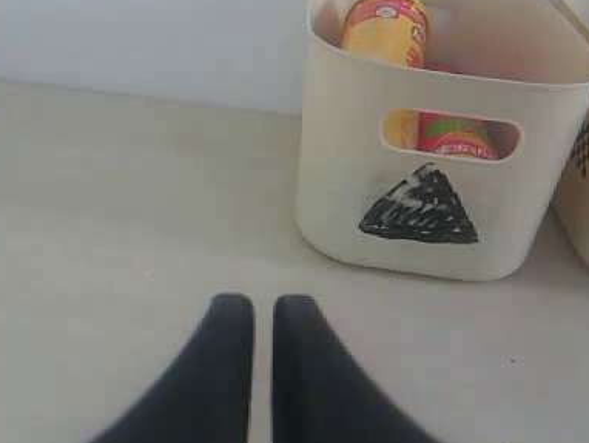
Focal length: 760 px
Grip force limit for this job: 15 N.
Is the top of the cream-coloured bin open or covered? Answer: Open, with no lid
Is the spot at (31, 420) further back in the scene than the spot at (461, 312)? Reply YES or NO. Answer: NO
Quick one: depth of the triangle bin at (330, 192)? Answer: 45.6 centimeters
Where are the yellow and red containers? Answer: They are inside the cream-coloured bin.
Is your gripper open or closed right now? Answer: My gripper is nearly closed, with only a narrow gap between the fingers.
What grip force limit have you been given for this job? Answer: The grip force limit for this job is 15 N.
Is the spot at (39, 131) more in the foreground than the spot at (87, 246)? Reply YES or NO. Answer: NO
